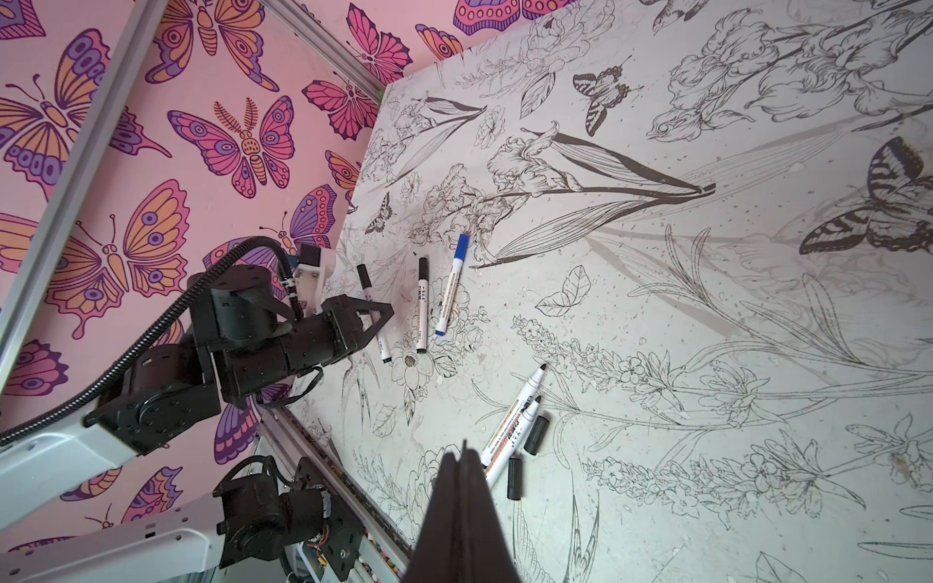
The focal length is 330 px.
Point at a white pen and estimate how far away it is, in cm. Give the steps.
Location: (464, 237)
Opposite edges: (439, 335), (466, 234)
Size in pixels = sqrt((466 - 439)^2 + (335 - 234)^2) = 105 px
True size ≈ 13.7 cm
Distance = focal length * true size / size in pixels = 330 * 13.7 / 105 = 43.1 cm
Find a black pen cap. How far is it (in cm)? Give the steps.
Location: (532, 442)
Opposite edges: (528, 452), (543, 417)
Size in pixels = sqrt((543 - 528)^2 + (452 - 417)^2) = 38 px
True size ≈ 3.6 cm
Distance = focal length * true size / size in pixels = 330 * 3.6 / 38 = 31.3 cm
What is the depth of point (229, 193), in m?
0.63
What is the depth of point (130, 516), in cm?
59.1
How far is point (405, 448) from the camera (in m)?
0.45
